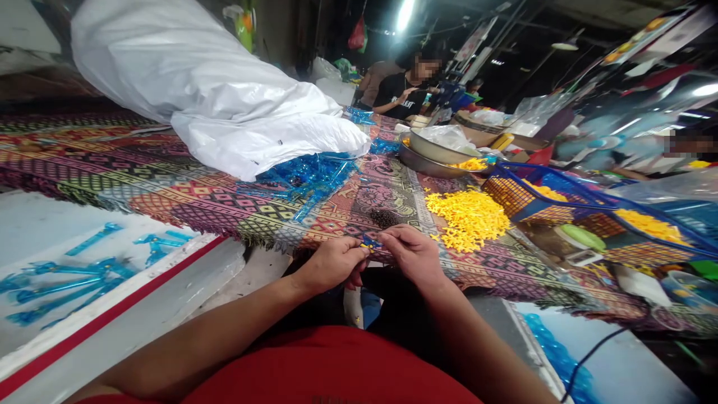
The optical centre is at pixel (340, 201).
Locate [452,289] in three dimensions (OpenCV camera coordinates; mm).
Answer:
(147, 154, 233)

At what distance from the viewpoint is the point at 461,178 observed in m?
0.712

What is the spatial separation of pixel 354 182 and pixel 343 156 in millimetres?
128

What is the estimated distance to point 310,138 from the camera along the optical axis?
1.491 ft

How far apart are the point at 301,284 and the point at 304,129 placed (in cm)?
42.8

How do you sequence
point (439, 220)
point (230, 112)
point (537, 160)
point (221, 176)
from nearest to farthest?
point (230, 112), point (221, 176), point (439, 220), point (537, 160)

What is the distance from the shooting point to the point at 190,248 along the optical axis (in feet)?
1.267

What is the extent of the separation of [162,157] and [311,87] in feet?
1.511

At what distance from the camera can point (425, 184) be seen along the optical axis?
1.989 ft

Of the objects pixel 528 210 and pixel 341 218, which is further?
pixel 528 210

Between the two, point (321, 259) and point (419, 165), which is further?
point (419, 165)

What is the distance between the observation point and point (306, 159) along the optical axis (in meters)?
0.502

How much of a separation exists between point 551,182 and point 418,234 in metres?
0.726

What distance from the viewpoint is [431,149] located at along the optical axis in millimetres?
547

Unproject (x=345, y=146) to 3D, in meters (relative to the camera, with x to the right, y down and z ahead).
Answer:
(0.015, -0.205, 0.495)

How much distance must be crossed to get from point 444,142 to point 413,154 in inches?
4.12

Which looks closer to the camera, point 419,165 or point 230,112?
point 230,112

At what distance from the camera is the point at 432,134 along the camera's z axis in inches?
22.30

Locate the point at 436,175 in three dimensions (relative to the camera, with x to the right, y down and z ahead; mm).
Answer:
(350, -128, 649)

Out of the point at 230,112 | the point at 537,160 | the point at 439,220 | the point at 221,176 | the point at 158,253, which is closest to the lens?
the point at 230,112

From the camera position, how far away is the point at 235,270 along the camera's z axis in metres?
0.778

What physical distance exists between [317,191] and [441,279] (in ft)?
1.032

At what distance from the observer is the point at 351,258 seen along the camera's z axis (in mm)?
233
